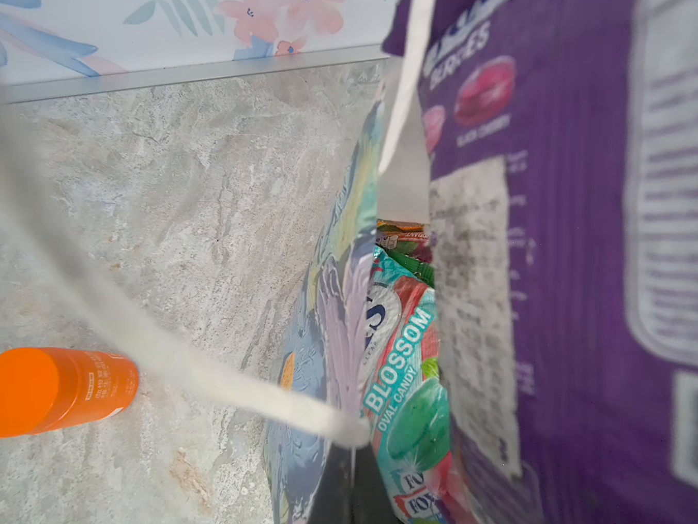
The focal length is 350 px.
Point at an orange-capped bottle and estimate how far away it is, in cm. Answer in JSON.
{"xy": [41, 388], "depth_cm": 22.0}
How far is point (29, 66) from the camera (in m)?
0.392
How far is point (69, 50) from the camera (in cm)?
38.8
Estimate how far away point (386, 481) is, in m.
0.188
